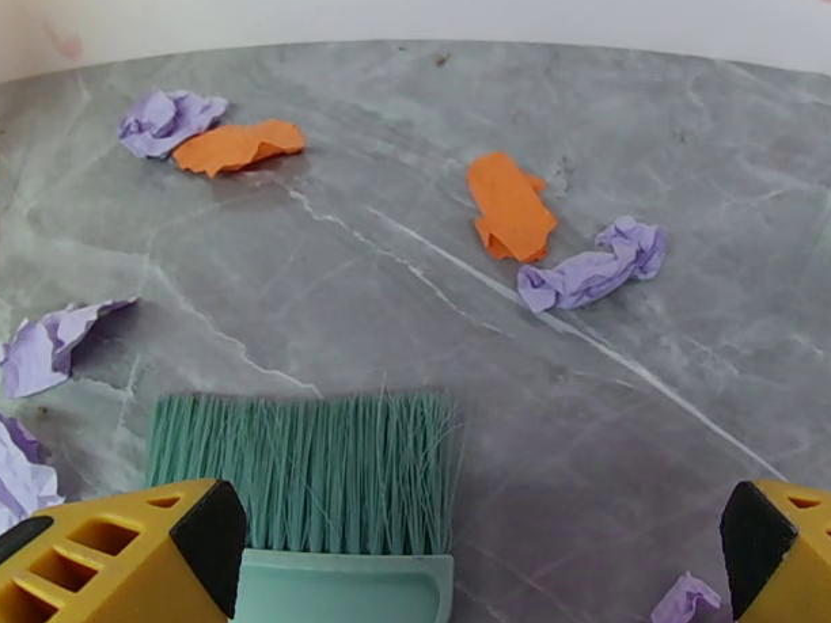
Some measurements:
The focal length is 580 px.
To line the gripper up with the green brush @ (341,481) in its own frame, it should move 5.1 centimetres left and 7.8 centimetres down.
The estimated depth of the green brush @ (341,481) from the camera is 18.6 centimetres.
